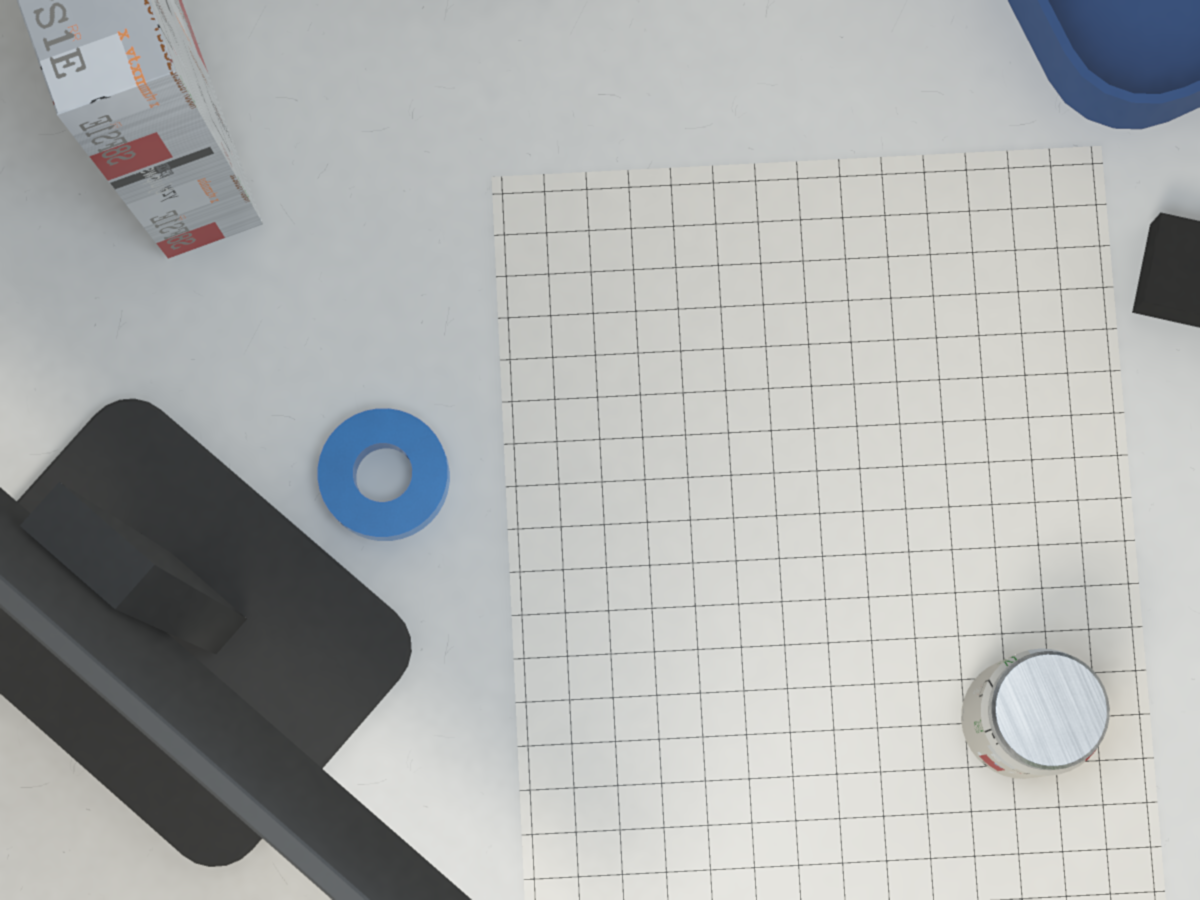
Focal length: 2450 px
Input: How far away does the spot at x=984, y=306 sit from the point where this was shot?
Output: About 1.34 m
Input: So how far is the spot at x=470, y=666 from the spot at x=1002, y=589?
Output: About 0.29 m
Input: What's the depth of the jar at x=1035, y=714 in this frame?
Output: About 1.21 m
